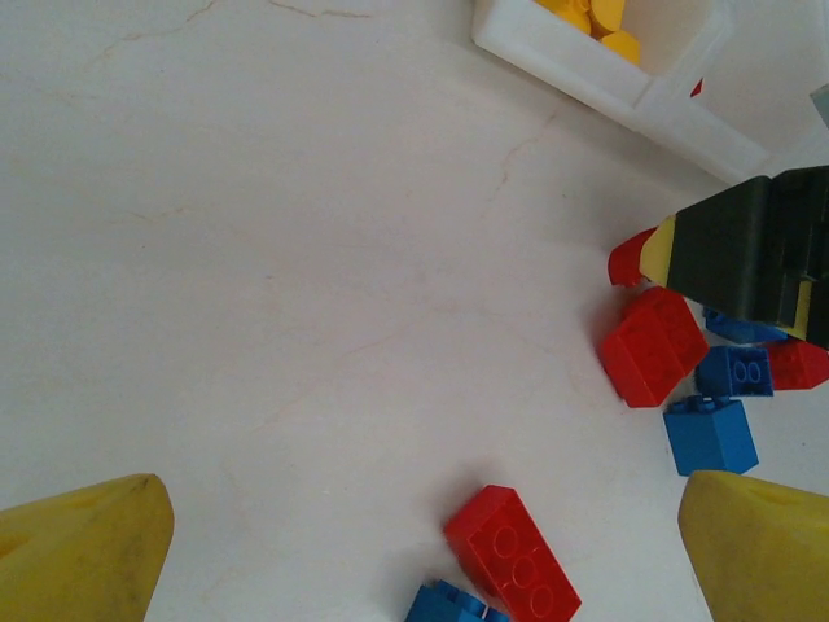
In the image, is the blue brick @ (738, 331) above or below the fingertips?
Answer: above
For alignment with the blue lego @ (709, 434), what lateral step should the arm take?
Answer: right 16 cm
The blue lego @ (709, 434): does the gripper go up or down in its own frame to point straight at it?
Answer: down
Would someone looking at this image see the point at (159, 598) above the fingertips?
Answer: no
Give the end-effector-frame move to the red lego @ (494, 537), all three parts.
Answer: right 3 cm, down 10 cm, forward 8 cm
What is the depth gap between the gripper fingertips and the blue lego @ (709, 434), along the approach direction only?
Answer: about 16 cm
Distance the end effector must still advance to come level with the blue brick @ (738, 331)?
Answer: about 23 cm
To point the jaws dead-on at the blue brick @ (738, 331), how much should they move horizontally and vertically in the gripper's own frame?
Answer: right 21 cm, down 9 cm
